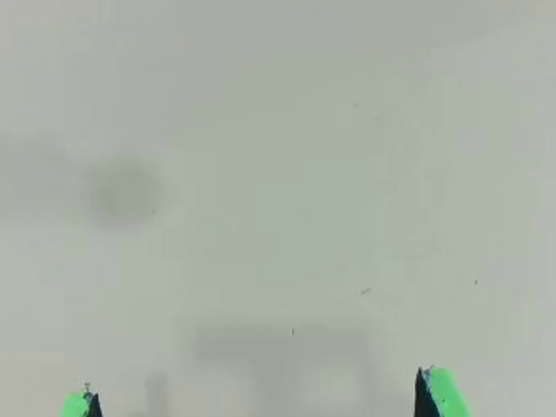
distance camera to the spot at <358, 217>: 27.2 cm
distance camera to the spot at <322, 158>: 27.3 cm
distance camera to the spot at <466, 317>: 27.6 cm
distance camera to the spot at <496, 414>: 27.2 cm
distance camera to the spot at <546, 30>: 30.7 cm
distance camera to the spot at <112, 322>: 24.7 cm
